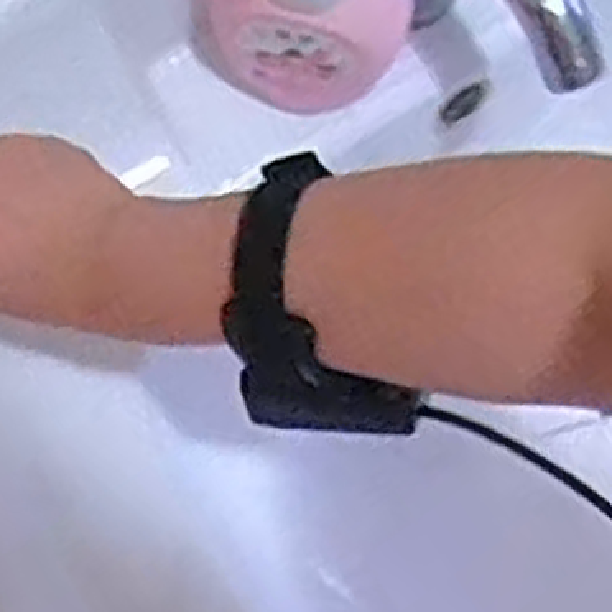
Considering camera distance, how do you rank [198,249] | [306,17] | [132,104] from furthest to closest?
[132,104]
[306,17]
[198,249]

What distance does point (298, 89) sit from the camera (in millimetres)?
596

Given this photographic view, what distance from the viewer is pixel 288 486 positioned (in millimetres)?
589

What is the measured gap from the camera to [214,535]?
575 millimetres

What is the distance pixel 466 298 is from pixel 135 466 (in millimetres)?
246

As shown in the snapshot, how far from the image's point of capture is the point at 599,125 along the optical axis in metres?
0.69

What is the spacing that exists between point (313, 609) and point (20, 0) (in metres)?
0.30

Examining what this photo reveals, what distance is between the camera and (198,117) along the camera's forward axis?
0.63 meters

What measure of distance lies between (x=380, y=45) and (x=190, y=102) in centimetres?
10.2

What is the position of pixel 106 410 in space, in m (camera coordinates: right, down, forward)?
(-0.095, 0.050, 0.584)

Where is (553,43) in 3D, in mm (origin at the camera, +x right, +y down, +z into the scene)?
(104, -109, 537)

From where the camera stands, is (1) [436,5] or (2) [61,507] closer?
(2) [61,507]

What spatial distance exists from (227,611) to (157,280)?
0.564 feet

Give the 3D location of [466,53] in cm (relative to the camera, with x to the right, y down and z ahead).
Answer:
(8.0, -12.5, 63.6)

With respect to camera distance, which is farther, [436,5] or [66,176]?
[436,5]

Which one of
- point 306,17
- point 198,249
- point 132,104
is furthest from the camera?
point 132,104

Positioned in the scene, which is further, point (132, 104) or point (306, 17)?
point (132, 104)

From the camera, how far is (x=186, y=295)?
47.9 cm

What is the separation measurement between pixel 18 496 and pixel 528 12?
306mm

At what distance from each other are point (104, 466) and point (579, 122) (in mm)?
321

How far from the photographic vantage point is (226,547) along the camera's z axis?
574 millimetres

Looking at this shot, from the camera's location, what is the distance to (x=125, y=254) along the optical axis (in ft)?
1.57

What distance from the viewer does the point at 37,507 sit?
55.5 cm
